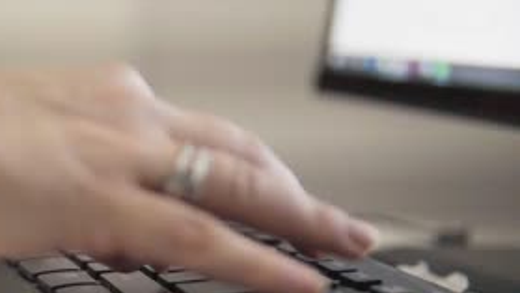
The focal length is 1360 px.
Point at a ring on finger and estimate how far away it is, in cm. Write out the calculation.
Location: (189, 172)
Edges: (179, 198), (200, 148)
Size in the image = √((200 − 179)² + (198 − 148)²) = 54 px
Physical size ≈ 1.8 cm
Distance from the camera = focal length × physical size / size in the image = 1360 × 1.8 / 54 = 45.3 cm
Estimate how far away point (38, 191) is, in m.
0.431
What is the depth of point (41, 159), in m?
0.433
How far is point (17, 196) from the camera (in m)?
0.429
